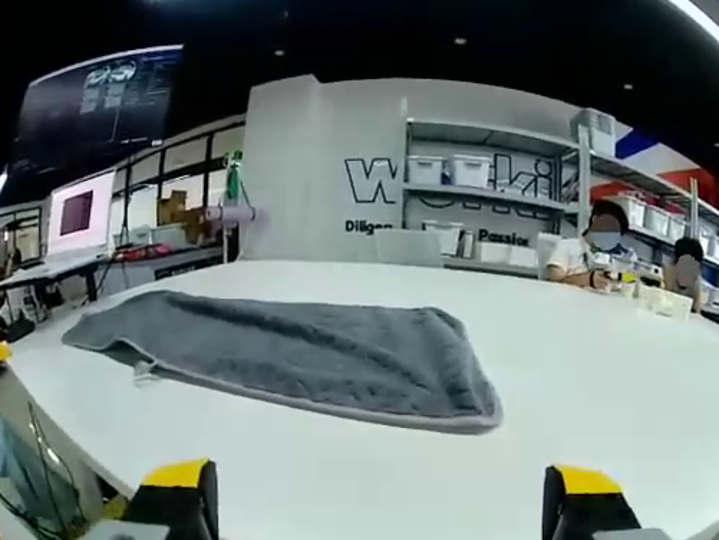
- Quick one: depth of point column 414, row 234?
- About 5.8 ft
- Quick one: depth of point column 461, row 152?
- About 8.6 ft
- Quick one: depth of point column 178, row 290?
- About 2.4 ft
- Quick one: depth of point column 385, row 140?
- About 9.2 ft
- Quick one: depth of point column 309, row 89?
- About 9.0 ft
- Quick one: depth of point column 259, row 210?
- About 10.0 ft
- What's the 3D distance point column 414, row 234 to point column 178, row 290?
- About 4.5 ft
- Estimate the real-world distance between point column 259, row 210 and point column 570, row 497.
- About 10.7 ft
